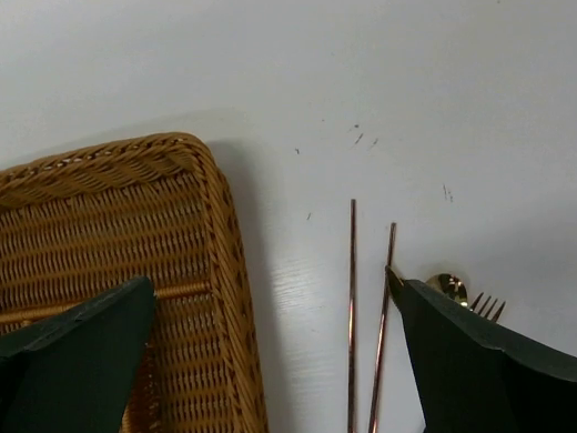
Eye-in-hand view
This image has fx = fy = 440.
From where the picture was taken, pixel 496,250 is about 34.6 centimeters away.
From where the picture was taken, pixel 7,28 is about 47.7 centimeters away.
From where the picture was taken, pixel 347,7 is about 40.0 centimeters away.
